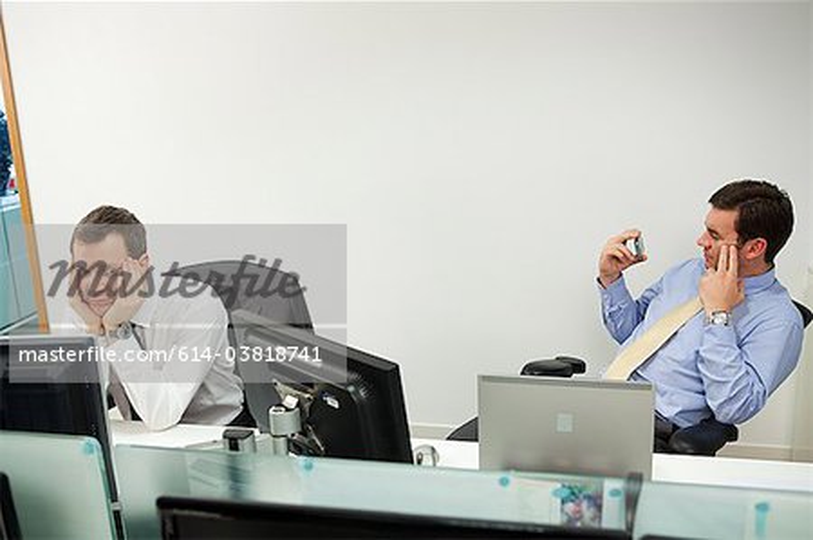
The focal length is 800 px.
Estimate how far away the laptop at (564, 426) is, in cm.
144.5
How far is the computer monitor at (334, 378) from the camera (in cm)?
139.7
